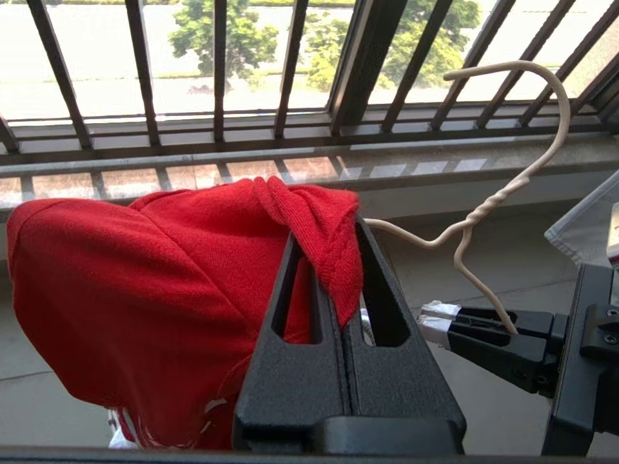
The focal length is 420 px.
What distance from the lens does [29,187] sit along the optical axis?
2.603 feet

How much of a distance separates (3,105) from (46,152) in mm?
104

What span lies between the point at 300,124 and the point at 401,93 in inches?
9.06

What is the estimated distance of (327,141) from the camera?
960 millimetres

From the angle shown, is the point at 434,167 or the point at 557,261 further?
the point at 557,261

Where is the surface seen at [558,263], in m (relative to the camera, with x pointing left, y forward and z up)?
(-0.760, 1.309, -0.096)

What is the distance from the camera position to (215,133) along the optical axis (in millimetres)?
862

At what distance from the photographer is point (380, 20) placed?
75.6 centimetres

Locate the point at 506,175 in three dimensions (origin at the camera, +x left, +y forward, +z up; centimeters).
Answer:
(-51.4, 112.1, 14.8)

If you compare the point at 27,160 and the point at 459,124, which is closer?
the point at 27,160

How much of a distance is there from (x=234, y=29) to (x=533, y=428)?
1.12m

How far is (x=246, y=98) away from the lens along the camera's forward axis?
34.58 inches

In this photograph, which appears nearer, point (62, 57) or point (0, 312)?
point (62, 57)

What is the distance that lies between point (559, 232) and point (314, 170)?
0.51 meters

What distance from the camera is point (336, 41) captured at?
84.1cm

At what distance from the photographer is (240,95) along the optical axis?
34.10 inches

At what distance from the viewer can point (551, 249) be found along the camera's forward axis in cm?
133.6

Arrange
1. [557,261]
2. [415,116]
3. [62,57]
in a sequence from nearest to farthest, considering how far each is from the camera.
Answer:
1. [62,57]
2. [415,116]
3. [557,261]

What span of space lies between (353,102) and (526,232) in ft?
2.57

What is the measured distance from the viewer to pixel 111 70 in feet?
2.40

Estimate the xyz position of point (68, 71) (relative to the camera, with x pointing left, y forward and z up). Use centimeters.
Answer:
(39.7, 66.7, 26.3)

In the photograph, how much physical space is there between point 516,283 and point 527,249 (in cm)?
14.1

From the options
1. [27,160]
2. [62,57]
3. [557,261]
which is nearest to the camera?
[62,57]
